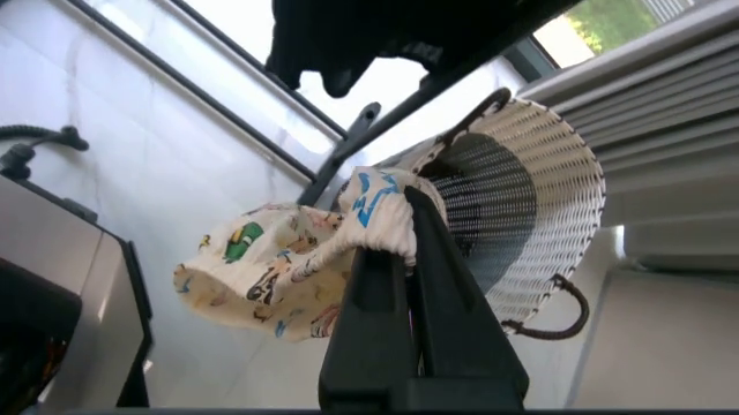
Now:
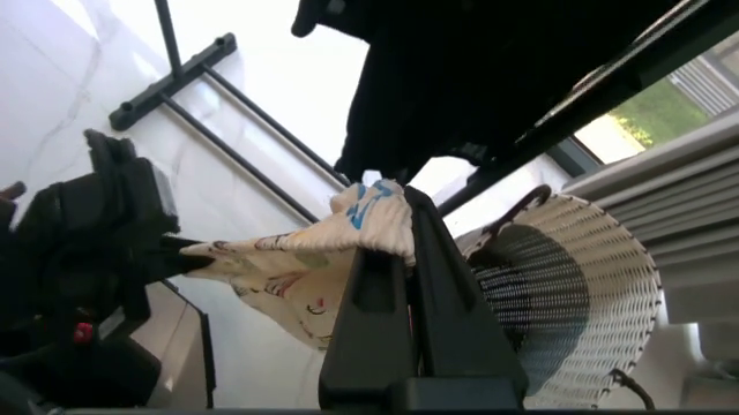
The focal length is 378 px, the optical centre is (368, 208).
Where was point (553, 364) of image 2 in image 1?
[499, 272]
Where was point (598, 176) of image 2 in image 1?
[554, 81]
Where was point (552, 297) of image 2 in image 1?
[501, 207]
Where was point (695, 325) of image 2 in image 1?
[622, 227]
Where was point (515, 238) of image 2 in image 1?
[468, 146]
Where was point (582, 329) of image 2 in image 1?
[528, 236]
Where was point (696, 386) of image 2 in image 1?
[616, 277]
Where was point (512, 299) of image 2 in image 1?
[462, 209]
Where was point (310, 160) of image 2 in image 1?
[238, 58]
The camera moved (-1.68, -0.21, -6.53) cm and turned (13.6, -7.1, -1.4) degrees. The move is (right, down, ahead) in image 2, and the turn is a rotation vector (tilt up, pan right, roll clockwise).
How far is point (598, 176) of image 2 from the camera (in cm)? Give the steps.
Match in image 1: (554, 81)
Lens distortion: small
Corrected for the turn = (554, 81) rotated by (-13.6, 7.1, 1.4) degrees = (607, 175)
Parallax in x = 607 - 598 = 9 px, too small to triangulate
Estimated depth ≈ 109.1 cm
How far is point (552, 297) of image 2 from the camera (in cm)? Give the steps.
Match in image 1: (501, 207)
Lens distortion: small
Corrected for the turn = (501, 207) rotated by (-13.6, 7.1, 1.4) degrees = (560, 305)
Parallax in x = 560 - 552 = 8 px, too small to triangulate
Estimated depth ≈ 89.3 cm
